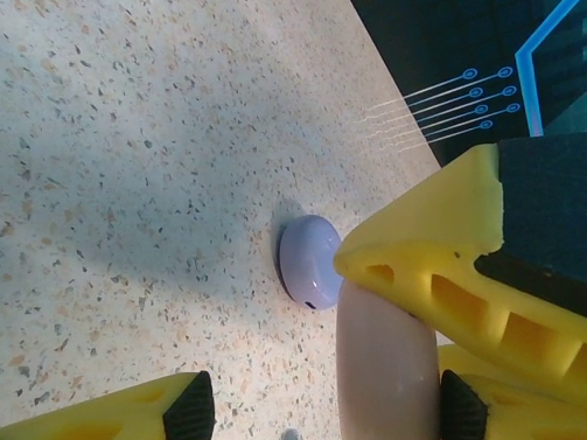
Prompt: Looking at this photo, what's the depth of the pink case @ (388, 383)?
[A] 82 mm
[B] 180 mm
Response: [A]

Prompt: Depth reading at the point at (83, 165)?
[A] 141 mm
[B] 65 mm
Response: [A]

Prompt: How far from the camera would you say the lilac case @ (308, 260) is?
[A] 552 mm
[B] 346 mm
[C] 217 mm
[D] 136 mm
Response: [C]

Prompt: ok so the point at (208, 16) and the point at (70, 297), which one is further away from the camera in this shot
[A] the point at (208, 16)
[B] the point at (70, 297)
Response: [A]

Prompt: For the point at (211, 40) and the point at (1, 48), how much farther from the camera is the first?
[A] 240 mm
[B] 91 mm
[C] 148 mm
Response: [B]

